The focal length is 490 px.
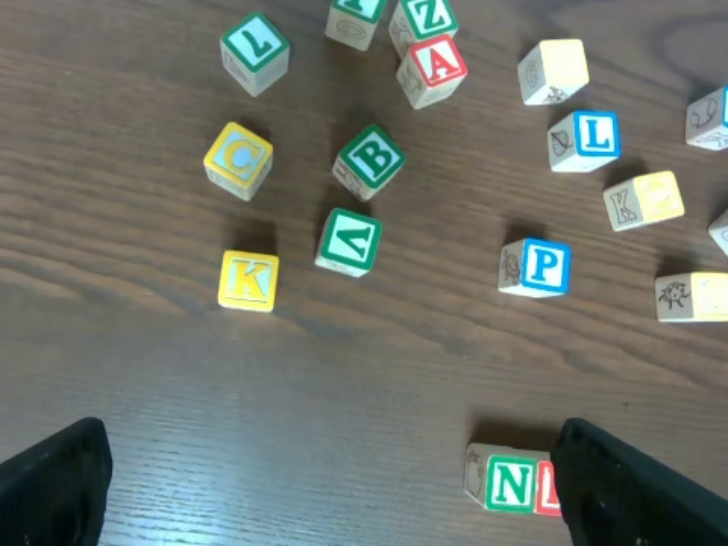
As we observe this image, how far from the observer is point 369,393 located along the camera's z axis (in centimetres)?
30.1

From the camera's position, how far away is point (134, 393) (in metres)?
0.273

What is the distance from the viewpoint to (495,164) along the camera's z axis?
0.337 m

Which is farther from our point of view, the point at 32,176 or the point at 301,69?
the point at 301,69

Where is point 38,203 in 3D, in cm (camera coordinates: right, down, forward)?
(-19.1, -4.1, 27.4)

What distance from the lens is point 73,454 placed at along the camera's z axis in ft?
0.260

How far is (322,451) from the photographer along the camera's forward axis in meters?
0.291

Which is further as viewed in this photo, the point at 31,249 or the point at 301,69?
the point at 301,69

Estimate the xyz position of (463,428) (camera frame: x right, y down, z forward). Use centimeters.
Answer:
(6.1, 9.6, 31.0)

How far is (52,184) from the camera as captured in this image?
0.910 feet

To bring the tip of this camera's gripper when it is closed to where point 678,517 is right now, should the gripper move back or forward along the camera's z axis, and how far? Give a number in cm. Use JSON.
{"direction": "back", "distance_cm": 2.9}

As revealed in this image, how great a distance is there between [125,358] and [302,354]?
0.337 ft

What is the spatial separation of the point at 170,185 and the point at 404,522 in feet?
0.810

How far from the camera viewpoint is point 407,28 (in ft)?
1.010

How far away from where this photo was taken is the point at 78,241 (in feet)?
0.907

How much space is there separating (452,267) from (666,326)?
0.511ft

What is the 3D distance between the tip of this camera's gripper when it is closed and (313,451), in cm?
20.9

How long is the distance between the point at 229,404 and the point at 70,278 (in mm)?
118

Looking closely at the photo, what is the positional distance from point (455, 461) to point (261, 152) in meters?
0.219

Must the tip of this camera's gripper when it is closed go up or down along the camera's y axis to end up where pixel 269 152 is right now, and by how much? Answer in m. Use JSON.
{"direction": "up", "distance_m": 0.102}

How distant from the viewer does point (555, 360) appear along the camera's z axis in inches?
12.92

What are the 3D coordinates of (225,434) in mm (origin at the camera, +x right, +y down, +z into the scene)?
(-81, 94, 281)

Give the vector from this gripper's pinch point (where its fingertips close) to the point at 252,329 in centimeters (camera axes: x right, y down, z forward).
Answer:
(-5.9, 0.0, 19.6)

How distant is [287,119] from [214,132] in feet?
0.153

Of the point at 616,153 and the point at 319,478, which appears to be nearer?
the point at 319,478

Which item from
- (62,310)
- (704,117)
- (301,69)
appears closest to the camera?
(62,310)

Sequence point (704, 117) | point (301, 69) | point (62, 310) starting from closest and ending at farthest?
point (62, 310) < point (301, 69) < point (704, 117)
